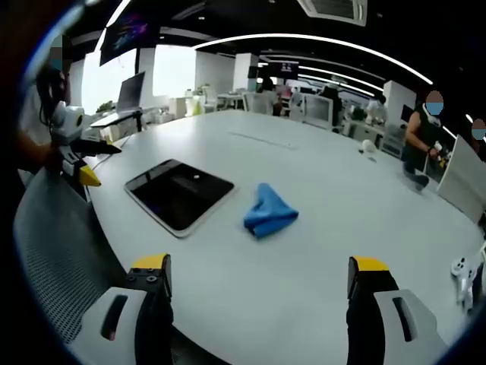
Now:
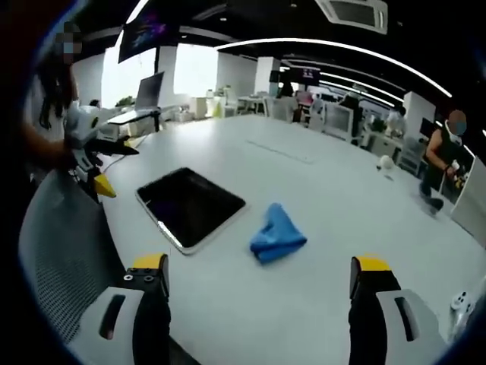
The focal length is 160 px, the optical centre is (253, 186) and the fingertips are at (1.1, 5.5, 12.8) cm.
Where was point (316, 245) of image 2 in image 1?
[307, 219]
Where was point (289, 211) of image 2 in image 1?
[278, 190]
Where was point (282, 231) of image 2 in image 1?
[273, 205]
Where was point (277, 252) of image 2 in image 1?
[271, 225]
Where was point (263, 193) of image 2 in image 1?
[249, 177]
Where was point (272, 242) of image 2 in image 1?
[265, 216]
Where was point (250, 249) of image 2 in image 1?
[244, 225]
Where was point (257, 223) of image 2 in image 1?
[248, 201]
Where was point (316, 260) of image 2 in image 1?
[309, 233]
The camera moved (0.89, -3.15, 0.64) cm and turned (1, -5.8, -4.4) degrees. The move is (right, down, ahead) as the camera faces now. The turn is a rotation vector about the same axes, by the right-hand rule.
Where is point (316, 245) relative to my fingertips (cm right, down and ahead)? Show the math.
Same point in image 1: (307, 219)
Lens distortion: too large to triangulate
Depth: about 25.2 cm
Right of the camera: about 11.0 cm
Down from the camera: about 10.3 cm
From the fingertips = (right, down, depth) - fingertips = (11.0, 10.3, 25.2) - (1.1, 5.5, 12.8) = (9.9, 4.8, 12.4) cm
Between the fingers? no
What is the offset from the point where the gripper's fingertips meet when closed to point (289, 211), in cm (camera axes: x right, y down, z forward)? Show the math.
Same point in image 1: (278, 190)
Lens distortion: small
Corrected for the turn = (278, 190) rotated by (-1, 5.8, 4.4) degrees = (294, 195)
Parallax in y = 195 - 211 = -16 px
Pixels from centre = 195 - 186 = 9 px
Depth = (focal length * move down - pixels from centre * move ahead) / parallax = (160 * (-3.15) - 9 * 0.64) / (-16) = (-504 - 5.76) / (-16) = -509.76 / (-16) = 31.9 cm
Right of the camera: about 7.5 cm
Down from the camera: about 5.2 cm
From the fingertips = (right, down, depth) - fingertips = (7.5, 5.2, 31.9) - (1.1, 5.5, 12.8) = (6.4, -0.3, 19.1) cm
Between the fingers? no
